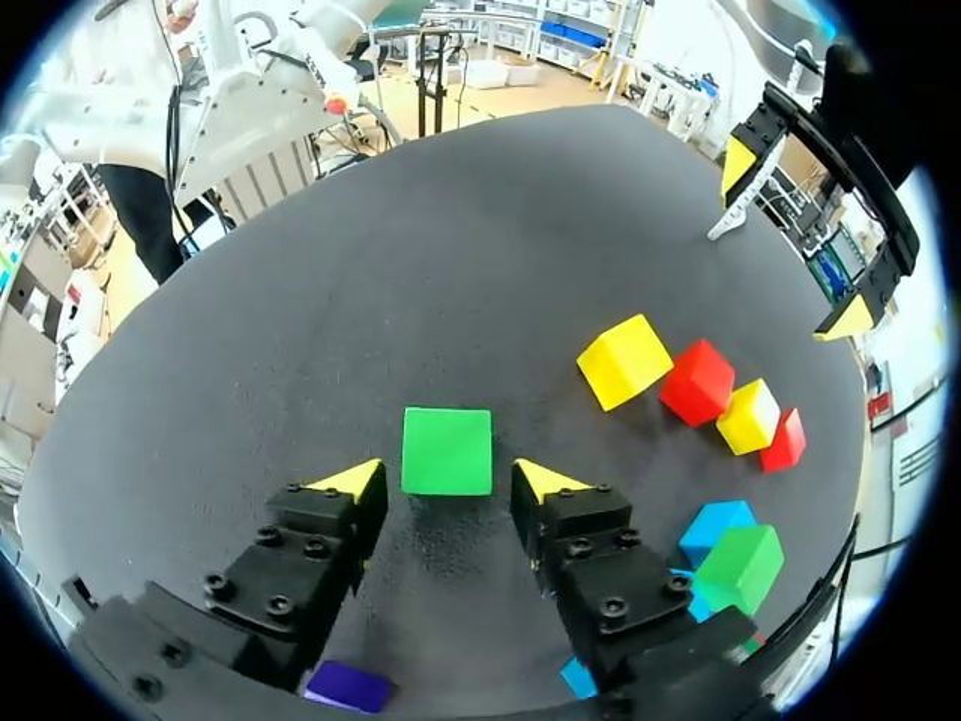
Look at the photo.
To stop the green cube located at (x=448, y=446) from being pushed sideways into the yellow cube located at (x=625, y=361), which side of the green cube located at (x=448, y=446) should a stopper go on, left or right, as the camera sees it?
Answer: right
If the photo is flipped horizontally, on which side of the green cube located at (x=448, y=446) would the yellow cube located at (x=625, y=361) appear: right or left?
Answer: left
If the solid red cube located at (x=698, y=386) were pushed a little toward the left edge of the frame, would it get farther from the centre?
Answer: no
